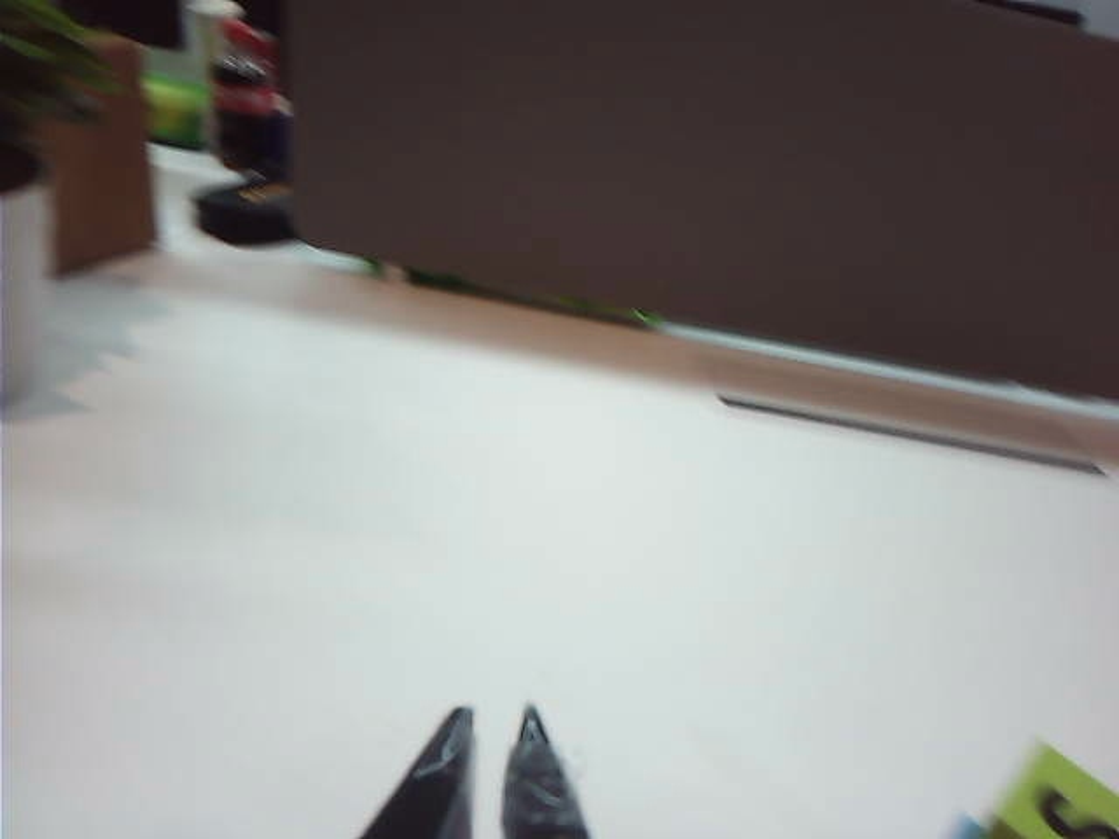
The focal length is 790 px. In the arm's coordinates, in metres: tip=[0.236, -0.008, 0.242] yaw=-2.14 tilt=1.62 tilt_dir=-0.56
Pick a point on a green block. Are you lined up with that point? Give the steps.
Green block: at (1062, 799)
Going straight down, the gripper lands: below the picture
Gap right in the picture ≈ 0.206 m
Gap up in the picture ≈ 0.123 m
Picture right, in the arm's axes = (cos(yaw), sin(yaw)) = (cos(-2.14), sin(-2.14)) = (-0.539, -0.842)
Picture up, in the arm's axes = (-sin(yaw), cos(yaw)) = (0.842, -0.539)
Move = gap right × picture right + gap up × picture up = 0.206 × (-0.539, -0.842) + 0.123 × (0.842, -0.539) = (-0.007, -0.240) m
Target = tip + move = (0.236, -0.008) + (-0.007, -0.240) = (0.229, -0.248) m
Distance to move = √((-0.007)² + (-0.240)²) = 0.240 m
Lined up (within 0.02 m)? 0.240 ≥ 0.02, so no
